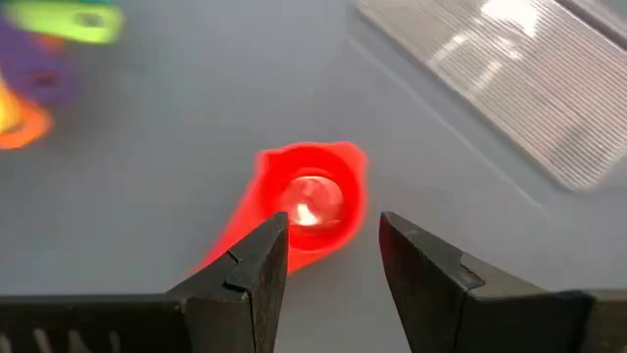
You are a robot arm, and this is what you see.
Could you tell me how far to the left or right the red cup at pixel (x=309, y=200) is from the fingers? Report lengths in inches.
0.5 inches left

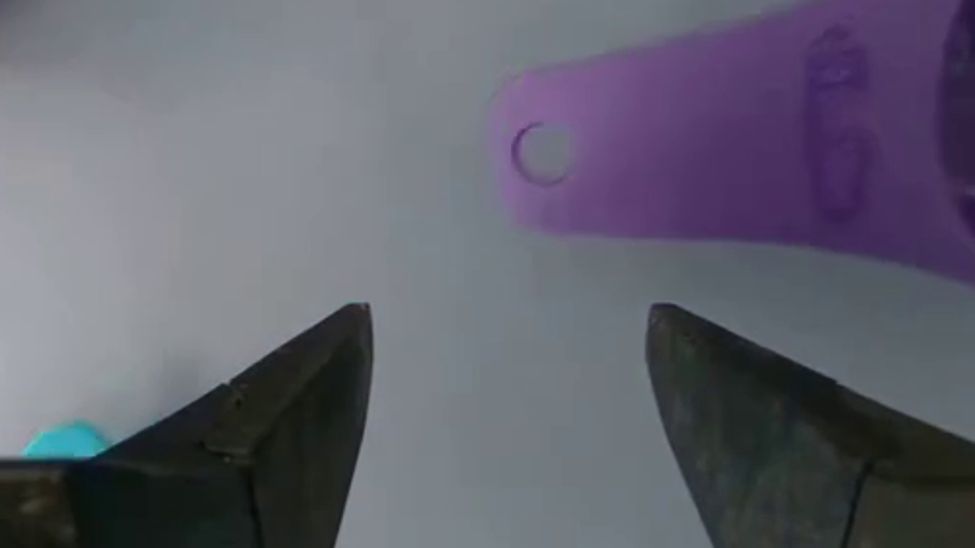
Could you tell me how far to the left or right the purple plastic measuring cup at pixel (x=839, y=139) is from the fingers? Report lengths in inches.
2.6 inches right

